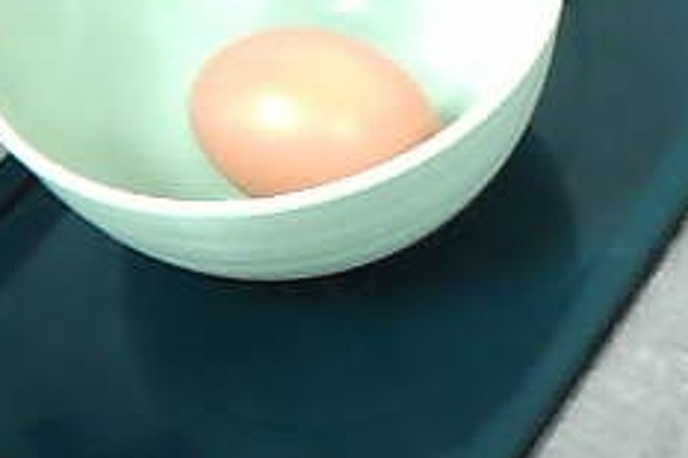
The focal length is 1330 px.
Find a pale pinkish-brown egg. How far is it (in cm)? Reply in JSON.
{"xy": [299, 110], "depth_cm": 30.1}
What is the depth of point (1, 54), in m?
0.293
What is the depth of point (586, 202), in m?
0.331
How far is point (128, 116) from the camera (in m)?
0.326
